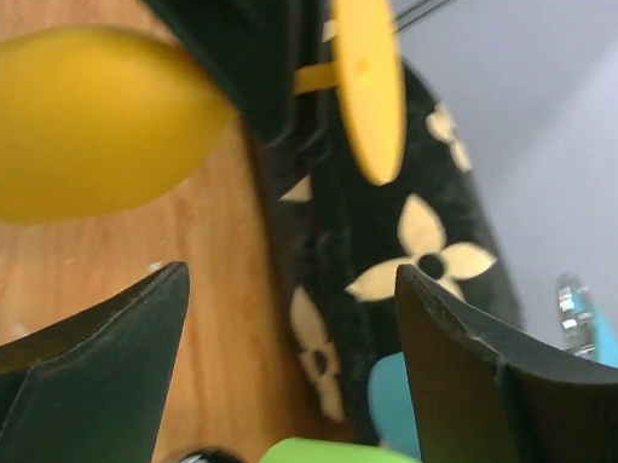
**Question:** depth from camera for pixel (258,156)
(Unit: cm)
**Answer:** 65.3 centimetres

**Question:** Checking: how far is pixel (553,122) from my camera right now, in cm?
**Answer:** 74.7 centimetres

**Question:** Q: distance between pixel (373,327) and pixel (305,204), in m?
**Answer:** 0.173 metres

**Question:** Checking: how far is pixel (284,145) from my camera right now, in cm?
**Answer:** 60.8 centimetres

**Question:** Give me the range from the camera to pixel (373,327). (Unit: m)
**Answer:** 0.473 metres

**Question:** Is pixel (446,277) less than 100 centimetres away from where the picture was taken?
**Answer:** yes

